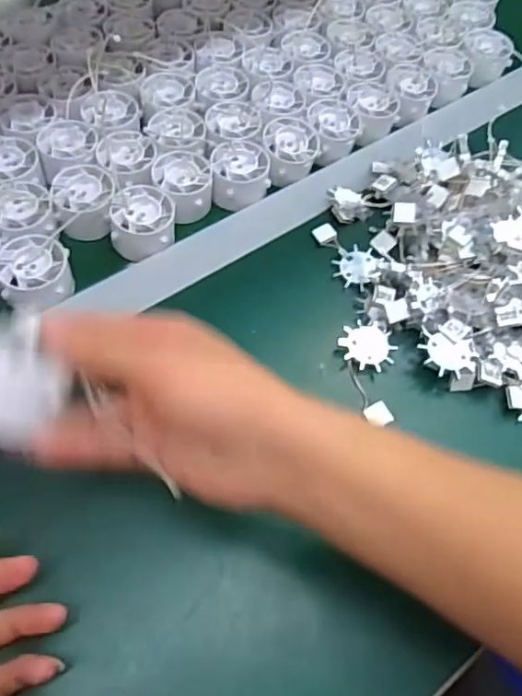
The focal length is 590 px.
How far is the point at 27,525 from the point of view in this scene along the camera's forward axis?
343mm

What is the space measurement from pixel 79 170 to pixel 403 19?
1.257 feet

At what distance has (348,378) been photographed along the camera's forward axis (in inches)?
16.71

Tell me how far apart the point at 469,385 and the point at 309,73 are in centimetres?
32.7

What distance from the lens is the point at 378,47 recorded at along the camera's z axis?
572 mm

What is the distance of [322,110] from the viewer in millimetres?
519

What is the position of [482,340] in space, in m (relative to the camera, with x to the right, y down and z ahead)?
(0.159, -0.006, 0.430)

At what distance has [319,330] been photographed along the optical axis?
439 millimetres

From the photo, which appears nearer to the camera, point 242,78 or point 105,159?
point 105,159

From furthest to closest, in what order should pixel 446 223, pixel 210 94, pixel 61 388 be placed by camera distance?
1. pixel 210 94
2. pixel 446 223
3. pixel 61 388

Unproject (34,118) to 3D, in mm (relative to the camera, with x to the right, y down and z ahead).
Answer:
(-193, -195, 481)

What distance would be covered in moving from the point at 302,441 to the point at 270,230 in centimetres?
24.0

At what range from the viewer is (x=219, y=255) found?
45.7 centimetres

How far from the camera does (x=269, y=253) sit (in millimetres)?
464

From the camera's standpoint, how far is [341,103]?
52.6cm

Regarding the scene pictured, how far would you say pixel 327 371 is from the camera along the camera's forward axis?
42.6 centimetres

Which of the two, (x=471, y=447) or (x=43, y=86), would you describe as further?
(x=43, y=86)

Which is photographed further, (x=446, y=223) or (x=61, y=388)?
(x=446, y=223)

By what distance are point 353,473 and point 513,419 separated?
0.629 ft

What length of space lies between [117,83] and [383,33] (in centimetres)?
27.6

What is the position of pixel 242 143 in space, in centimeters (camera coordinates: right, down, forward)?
(-1.6, -17.4, 48.9)

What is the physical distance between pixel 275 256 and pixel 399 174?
0.451 feet

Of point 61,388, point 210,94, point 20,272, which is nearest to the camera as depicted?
point 61,388
